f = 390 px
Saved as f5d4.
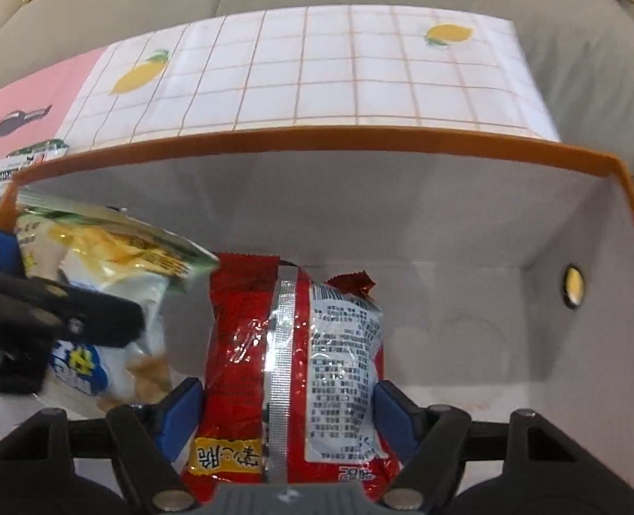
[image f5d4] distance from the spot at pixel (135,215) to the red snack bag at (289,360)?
117 millimeters
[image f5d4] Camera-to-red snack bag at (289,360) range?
134 millimeters
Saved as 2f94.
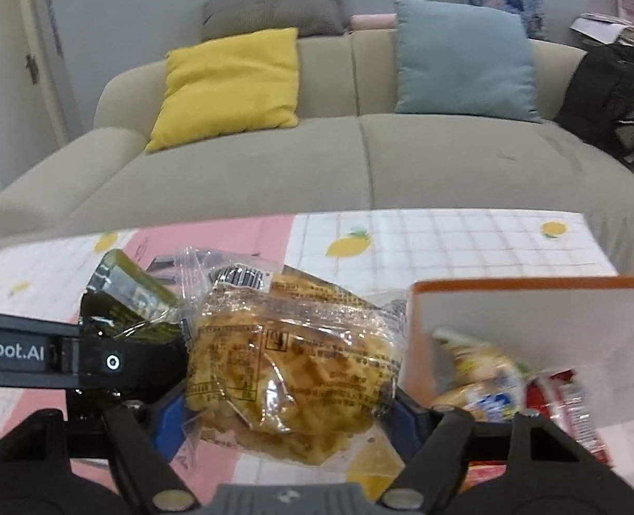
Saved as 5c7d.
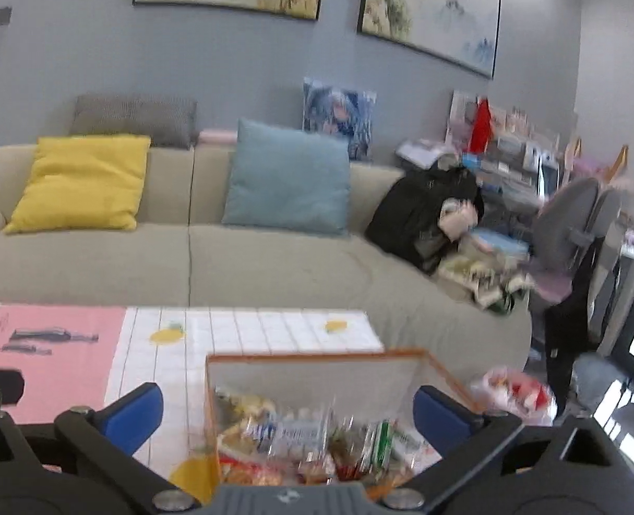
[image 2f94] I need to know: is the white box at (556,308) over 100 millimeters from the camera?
yes
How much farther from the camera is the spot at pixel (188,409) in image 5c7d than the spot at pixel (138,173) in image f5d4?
322 millimeters
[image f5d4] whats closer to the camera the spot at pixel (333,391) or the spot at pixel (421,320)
the spot at pixel (333,391)
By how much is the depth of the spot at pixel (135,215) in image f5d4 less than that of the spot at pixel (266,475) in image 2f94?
84 millimeters
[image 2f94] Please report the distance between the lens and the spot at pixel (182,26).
1287 millimeters
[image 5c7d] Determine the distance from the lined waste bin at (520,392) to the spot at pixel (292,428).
877 millimeters
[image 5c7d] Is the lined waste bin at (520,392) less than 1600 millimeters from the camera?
yes
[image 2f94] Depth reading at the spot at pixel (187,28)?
1292 millimeters
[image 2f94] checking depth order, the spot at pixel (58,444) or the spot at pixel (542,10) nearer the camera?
the spot at pixel (58,444)
